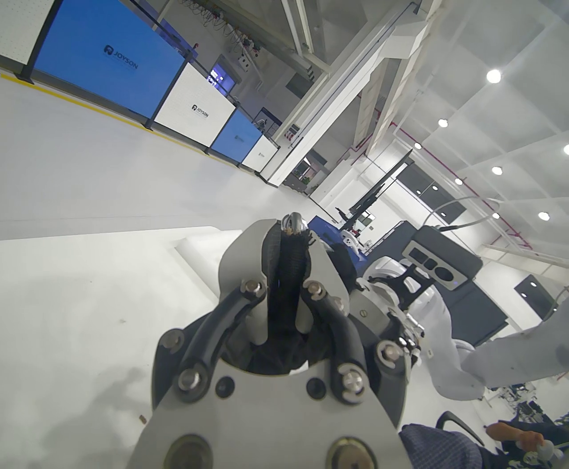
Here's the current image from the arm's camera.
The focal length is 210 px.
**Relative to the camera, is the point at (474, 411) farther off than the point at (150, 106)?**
yes

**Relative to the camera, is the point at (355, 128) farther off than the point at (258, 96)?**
yes

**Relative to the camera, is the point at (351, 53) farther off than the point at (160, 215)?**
yes

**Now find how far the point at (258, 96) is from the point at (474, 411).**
8.37 m

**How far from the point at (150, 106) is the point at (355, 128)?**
6.05 m

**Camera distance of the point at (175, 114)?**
3.15 m

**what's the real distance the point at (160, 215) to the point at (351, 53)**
4.44 m

